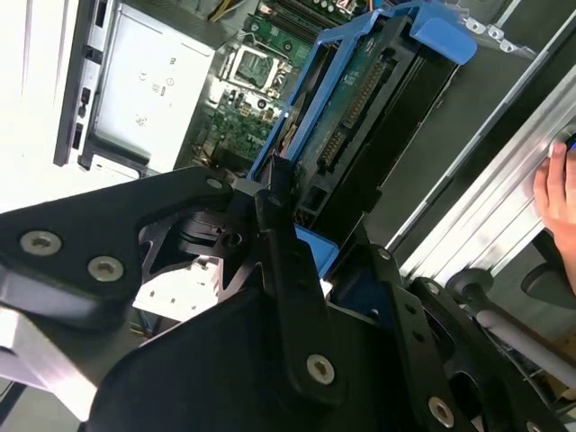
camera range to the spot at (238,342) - 7.0 centimetres.
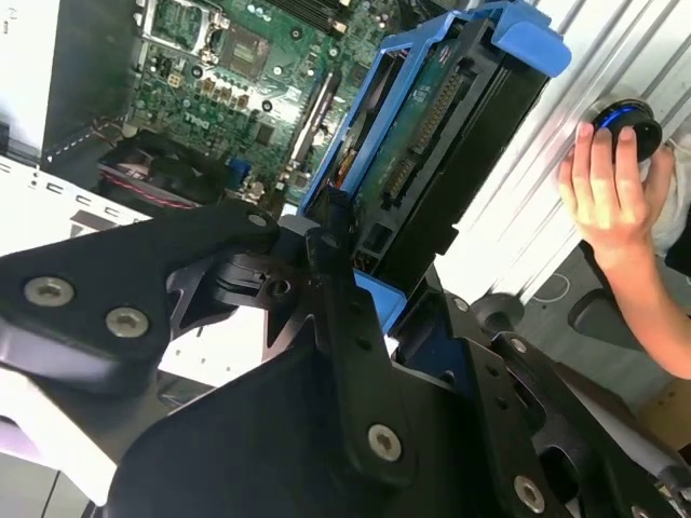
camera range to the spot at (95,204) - 32.6 centimetres.
